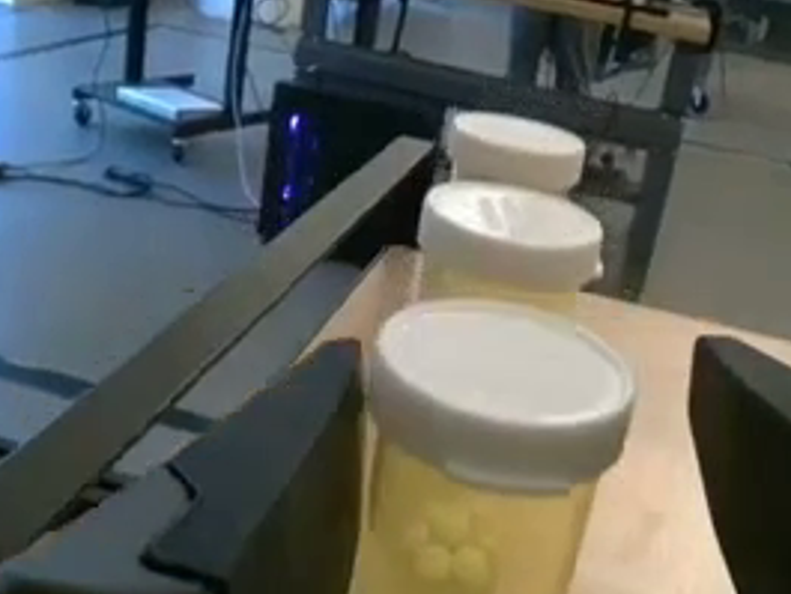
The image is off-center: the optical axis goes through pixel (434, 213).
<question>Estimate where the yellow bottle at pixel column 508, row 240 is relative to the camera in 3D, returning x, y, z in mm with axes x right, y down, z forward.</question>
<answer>8, 4, 133</answer>
